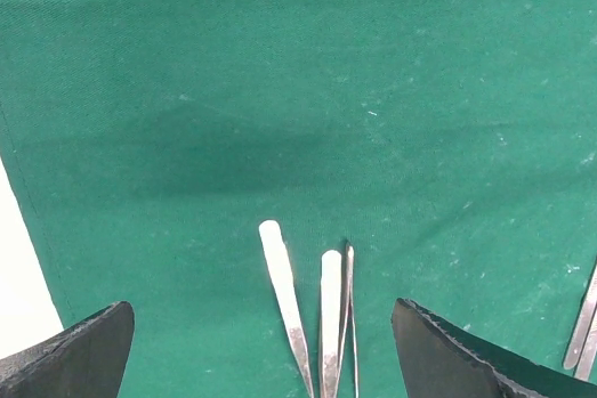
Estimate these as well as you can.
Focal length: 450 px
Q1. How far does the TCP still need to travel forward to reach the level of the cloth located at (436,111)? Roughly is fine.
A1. 0.10 meters.

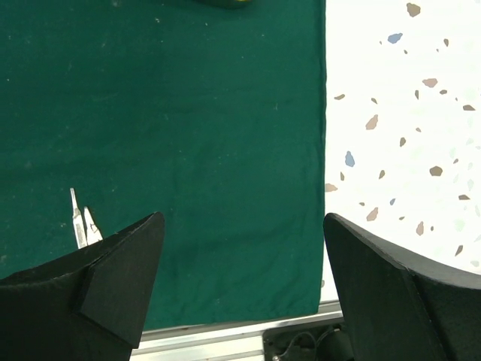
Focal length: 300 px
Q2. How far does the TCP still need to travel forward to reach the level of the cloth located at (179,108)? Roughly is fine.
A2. 0.20 meters.

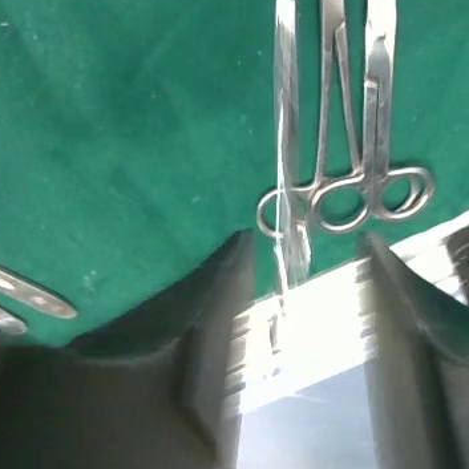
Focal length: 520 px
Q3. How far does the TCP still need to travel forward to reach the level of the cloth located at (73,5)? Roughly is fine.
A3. 0.05 meters.

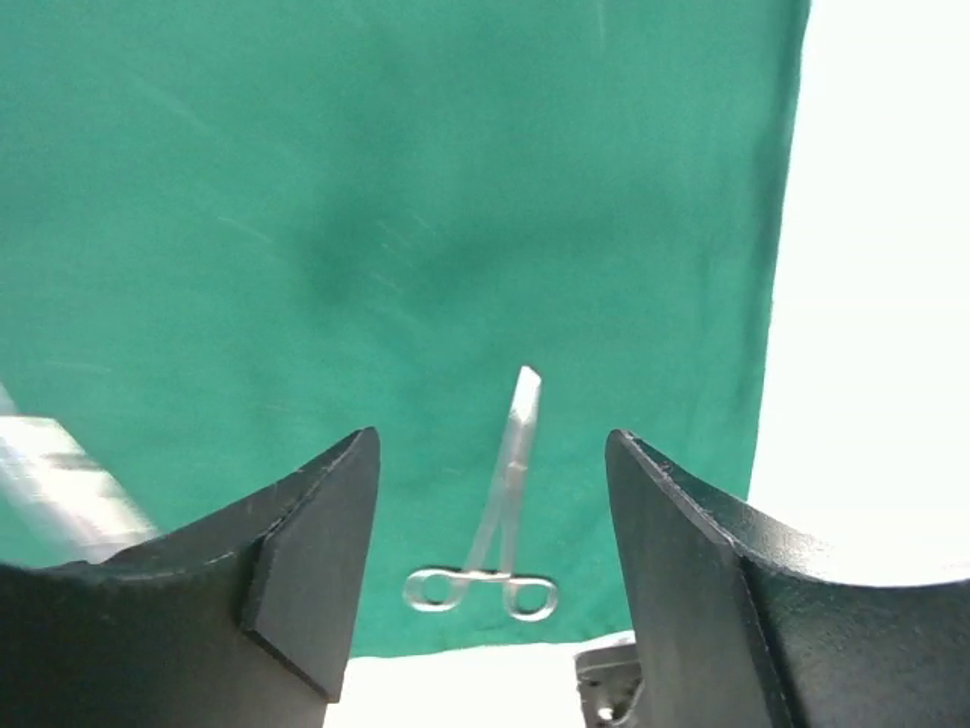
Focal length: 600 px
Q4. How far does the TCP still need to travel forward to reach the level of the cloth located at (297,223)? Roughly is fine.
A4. 0.09 meters.

